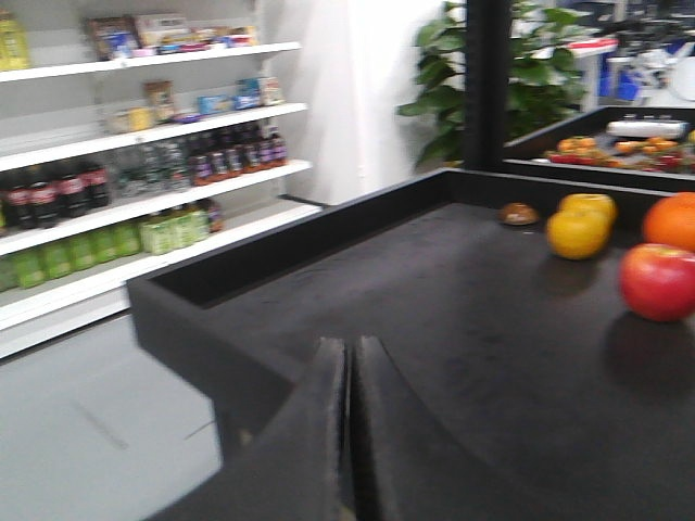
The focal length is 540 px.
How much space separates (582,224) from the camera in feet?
2.655

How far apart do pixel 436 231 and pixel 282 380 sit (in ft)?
1.877

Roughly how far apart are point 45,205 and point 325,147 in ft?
4.541

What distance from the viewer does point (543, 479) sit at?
0.440m

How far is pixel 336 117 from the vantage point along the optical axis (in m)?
2.795

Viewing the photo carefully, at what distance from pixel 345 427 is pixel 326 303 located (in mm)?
652

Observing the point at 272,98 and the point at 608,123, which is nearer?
the point at 608,123

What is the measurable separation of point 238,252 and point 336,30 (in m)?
2.090

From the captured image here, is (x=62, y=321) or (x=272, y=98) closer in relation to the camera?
(x=62, y=321)

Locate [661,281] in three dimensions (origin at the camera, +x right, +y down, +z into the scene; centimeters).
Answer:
(36.1, 4.3, 61.4)

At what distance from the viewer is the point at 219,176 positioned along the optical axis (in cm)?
259.1

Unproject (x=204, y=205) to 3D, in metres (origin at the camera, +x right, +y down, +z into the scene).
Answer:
(-0.671, -0.185, 2.615)

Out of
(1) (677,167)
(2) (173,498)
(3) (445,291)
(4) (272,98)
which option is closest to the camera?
(3) (445,291)

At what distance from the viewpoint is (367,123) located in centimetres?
269.7

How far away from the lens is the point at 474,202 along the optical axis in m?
1.125

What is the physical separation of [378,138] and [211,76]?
91.0 centimetres

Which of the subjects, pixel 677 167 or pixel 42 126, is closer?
pixel 677 167

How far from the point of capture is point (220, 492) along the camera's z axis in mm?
63

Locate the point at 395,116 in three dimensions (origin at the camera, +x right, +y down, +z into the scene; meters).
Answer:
(0.274, -0.665, 2.809)

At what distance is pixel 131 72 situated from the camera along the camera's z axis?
8.160 feet

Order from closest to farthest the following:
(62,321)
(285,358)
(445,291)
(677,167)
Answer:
(285,358), (445,291), (677,167), (62,321)

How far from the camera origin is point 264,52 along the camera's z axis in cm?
278.5

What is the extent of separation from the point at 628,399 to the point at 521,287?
0.256 metres
